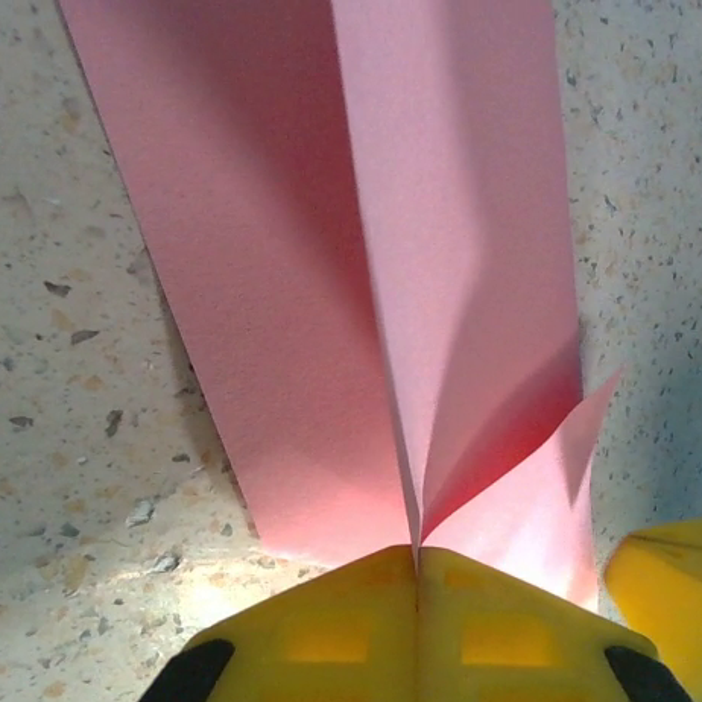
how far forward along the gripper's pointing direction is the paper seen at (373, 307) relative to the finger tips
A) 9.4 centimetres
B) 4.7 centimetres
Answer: B)
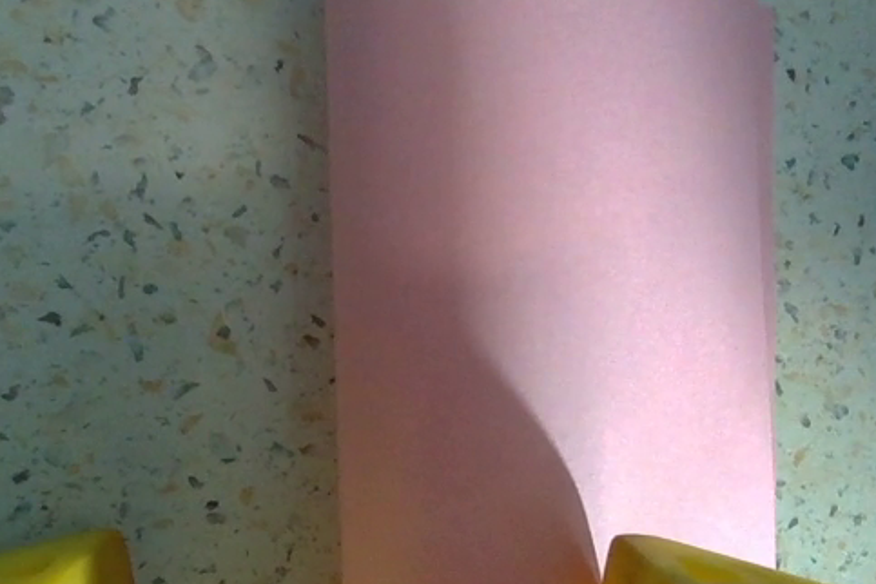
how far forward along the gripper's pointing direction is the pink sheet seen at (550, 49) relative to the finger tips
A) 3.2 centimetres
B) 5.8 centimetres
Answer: A)
